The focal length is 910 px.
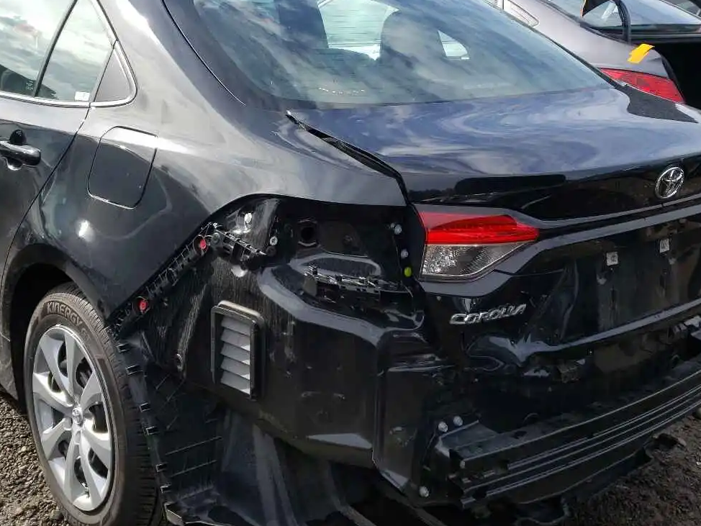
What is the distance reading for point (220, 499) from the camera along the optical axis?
7.44 ft

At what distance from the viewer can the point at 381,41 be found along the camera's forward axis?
9.29 ft

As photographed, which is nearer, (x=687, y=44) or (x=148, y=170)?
(x=148, y=170)

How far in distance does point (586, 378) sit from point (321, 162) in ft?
2.82

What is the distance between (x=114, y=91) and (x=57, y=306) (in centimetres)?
64

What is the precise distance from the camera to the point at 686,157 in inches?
93.4

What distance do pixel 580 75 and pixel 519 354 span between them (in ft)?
4.47

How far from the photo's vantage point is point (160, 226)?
2265 millimetres

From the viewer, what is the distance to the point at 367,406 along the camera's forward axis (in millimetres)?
2008

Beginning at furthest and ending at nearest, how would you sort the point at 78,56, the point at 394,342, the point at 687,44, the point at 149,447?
the point at 687,44
the point at 78,56
the point at 149,447
the point at 394,342

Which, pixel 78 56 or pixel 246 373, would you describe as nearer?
pixel 246 373

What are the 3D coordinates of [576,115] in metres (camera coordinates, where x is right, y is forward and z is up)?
(0.62, 2.54, 0.41)

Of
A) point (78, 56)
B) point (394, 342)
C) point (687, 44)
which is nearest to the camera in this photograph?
point (394, 342)

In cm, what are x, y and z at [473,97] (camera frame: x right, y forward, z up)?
(35, 263, 48)

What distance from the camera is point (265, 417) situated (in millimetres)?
2138

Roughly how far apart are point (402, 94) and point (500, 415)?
0.95m

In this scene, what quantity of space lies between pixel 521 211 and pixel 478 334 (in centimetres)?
29

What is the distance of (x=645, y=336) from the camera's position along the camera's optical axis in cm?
245

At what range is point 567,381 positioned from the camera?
7.32ft

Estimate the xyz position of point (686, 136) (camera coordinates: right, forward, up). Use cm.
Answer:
(91, 250, 34)

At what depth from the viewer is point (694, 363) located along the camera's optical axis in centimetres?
262

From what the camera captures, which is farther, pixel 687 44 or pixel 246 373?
pixel 687 44

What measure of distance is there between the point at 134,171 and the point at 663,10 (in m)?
5.39
